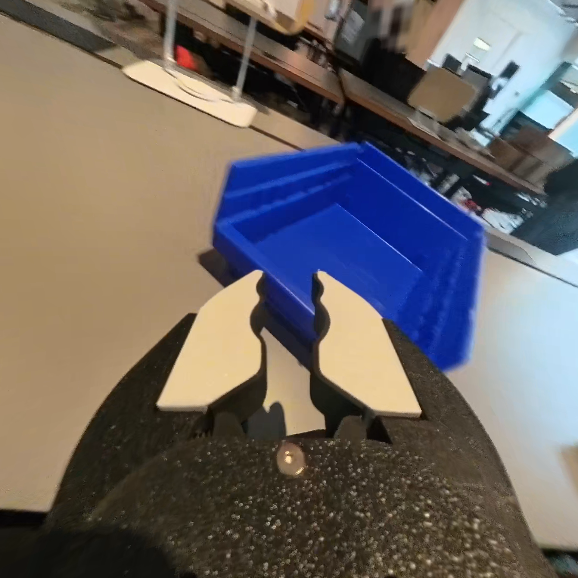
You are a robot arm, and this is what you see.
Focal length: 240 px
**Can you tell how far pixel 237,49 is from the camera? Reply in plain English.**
Pixel 237,49 has a depth from the camera of 131.5 centimeters.

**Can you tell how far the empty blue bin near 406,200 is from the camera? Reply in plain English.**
The empty blue bin near 406,200 has a depth from the camera of 37.5 centimeters.

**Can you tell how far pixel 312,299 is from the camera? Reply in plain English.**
Pixel 312,299 has a depth from the camera of 12.5 centimeters.

